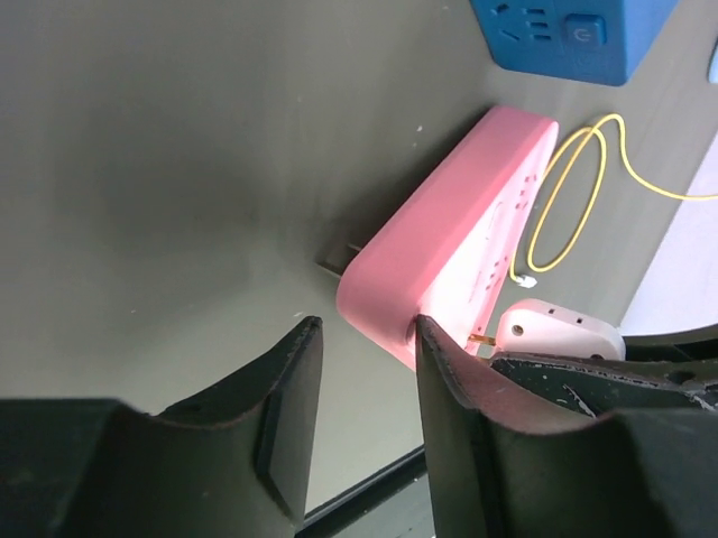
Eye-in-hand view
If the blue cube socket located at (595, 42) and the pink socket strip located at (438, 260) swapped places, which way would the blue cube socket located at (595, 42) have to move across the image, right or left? left
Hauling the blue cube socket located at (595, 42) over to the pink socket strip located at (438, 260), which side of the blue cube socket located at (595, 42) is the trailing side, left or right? right
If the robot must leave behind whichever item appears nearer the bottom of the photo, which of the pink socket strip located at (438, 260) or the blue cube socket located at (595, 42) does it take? the blue cube socket
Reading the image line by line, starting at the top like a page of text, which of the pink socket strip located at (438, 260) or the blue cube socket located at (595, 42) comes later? the pink socket strip
